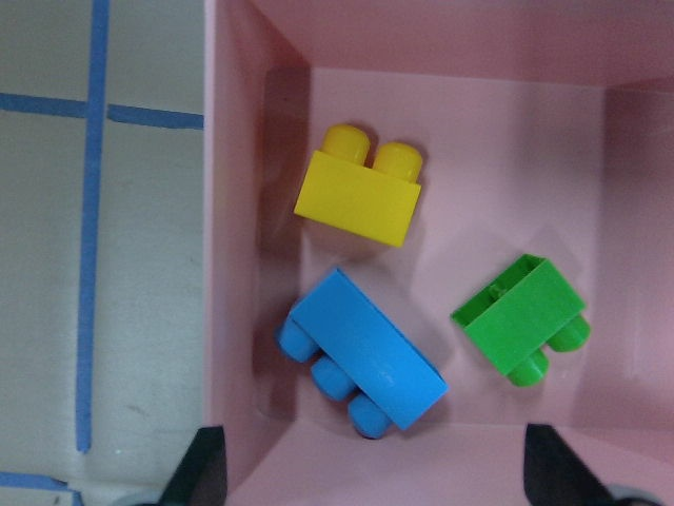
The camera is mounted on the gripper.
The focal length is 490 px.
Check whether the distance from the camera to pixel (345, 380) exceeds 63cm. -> No
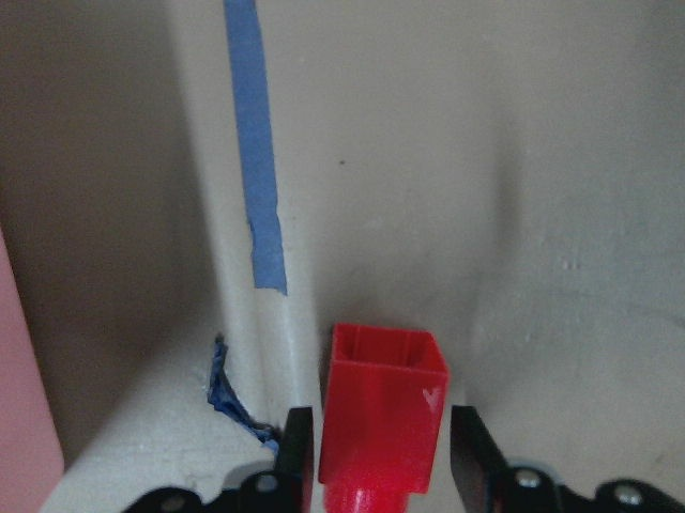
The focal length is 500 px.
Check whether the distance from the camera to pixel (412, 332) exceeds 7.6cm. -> Yes
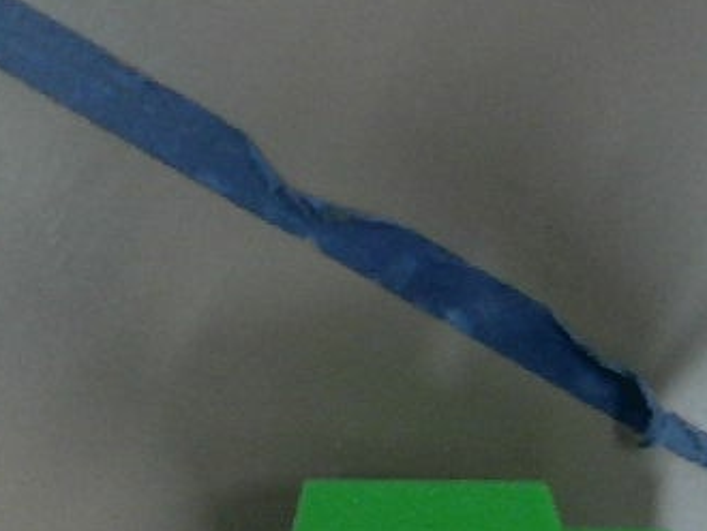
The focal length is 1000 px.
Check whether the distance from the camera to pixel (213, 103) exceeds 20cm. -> No
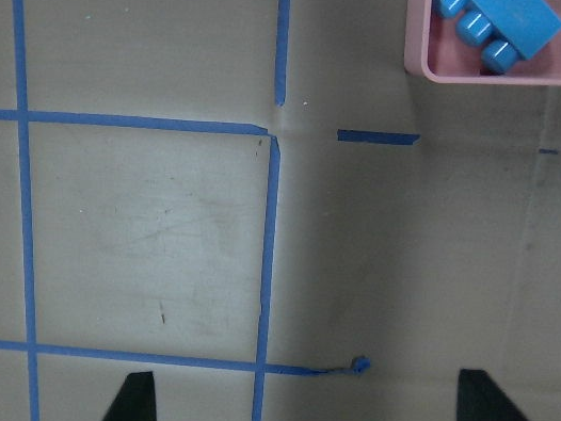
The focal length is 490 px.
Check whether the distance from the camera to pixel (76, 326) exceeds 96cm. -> No
